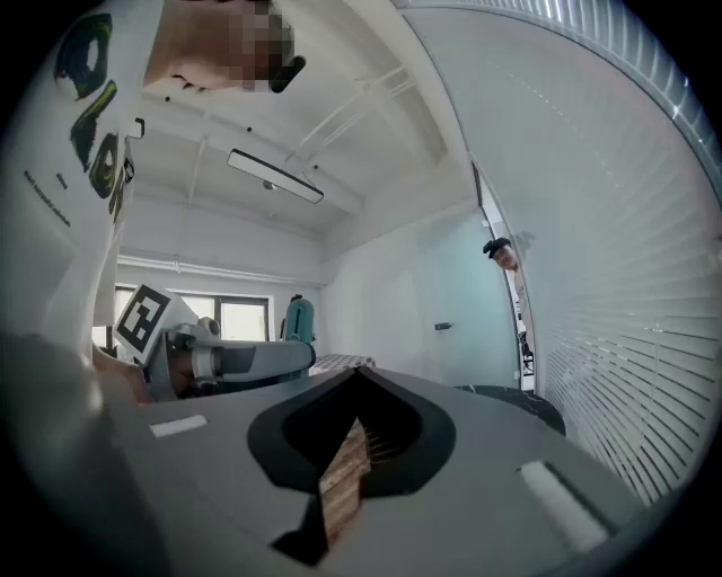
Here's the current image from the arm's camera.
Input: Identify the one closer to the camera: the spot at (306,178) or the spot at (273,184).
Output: The spot at (273,184)
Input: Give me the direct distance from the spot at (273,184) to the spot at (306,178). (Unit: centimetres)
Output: Approximately 63 cm
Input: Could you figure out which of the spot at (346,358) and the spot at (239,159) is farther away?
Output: The spot at (346,358)
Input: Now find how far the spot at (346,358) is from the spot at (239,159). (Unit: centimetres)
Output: Approximately 260 cm
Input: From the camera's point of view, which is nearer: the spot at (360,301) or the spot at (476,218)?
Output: The spot at (476,218)
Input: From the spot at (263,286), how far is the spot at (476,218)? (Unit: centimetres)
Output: Approximately 363 cm
